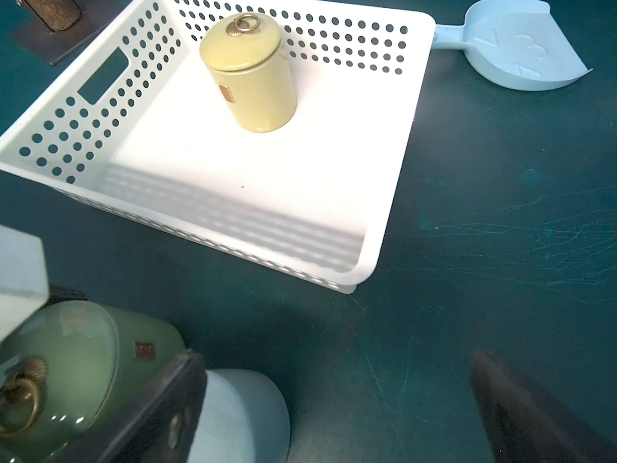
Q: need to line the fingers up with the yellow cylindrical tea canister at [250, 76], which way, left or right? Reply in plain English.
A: From the hand's current position, the yellow cylindrical tea canister at [250, 76] is to the left.
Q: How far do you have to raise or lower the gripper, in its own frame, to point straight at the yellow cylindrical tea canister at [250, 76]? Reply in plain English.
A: The up/down move of the end effector in its own frame that lines it up with the yellow cylindrical tea canister at [250, 76] is 3 inches up.
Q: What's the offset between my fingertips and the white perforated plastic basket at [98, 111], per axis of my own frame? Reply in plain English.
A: My fingers reach the white perforated plastic basket at [98, 111] once I move 10 inches to the left, 1 inch up and 10 inches forward.
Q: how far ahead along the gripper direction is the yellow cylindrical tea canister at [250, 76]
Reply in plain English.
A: The approach-axis offset between the TCP and the yellow cylindrical tea canister at [250, 76] is 9 inches.
